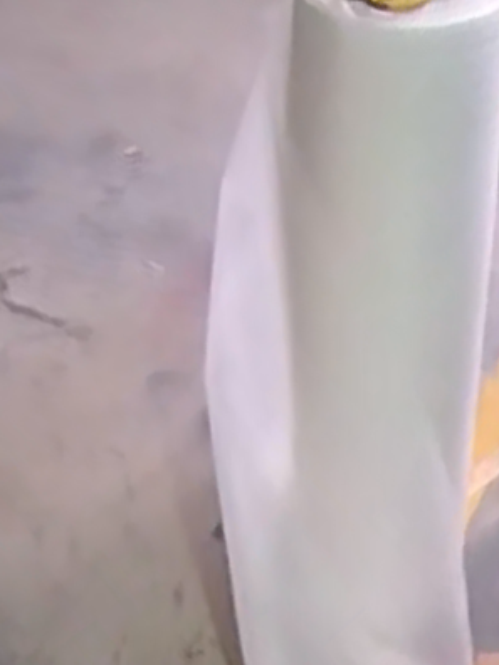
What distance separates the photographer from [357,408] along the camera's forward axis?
1.866m

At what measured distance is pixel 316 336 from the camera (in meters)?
1.843

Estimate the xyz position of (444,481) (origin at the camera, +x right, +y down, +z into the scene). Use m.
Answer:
(0.312, 0.237, 1.903)

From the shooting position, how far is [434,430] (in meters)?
1.853

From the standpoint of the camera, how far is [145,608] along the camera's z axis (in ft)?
6.863

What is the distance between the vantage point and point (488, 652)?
201.3 cm

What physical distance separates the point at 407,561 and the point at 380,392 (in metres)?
0.287

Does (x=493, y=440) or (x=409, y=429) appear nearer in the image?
(x=409, y=429)

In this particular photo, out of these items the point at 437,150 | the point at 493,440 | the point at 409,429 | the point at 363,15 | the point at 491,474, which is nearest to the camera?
the point at 363,15

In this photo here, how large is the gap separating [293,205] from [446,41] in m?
0.352

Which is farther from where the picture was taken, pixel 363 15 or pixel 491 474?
pixel 491 474

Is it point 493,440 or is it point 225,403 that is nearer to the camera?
point 225,403

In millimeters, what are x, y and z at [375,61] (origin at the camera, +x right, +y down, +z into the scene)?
(156, -335, 1477)

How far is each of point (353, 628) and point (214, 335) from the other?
52.5cm

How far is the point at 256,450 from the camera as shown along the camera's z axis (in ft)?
6.546

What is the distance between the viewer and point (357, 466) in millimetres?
1908

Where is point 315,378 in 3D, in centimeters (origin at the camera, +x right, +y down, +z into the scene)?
(10.3, 7.2, 187.6)

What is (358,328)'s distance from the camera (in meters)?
1.789

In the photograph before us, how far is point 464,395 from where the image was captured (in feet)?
6.061

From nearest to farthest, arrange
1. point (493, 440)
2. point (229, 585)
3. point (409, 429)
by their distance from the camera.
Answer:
1. point (409, 429)
2. point (229, 585)
3. point (493, 440)

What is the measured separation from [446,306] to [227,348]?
392 mm

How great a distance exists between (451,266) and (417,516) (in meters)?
0.431

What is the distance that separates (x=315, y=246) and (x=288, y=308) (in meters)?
0.128
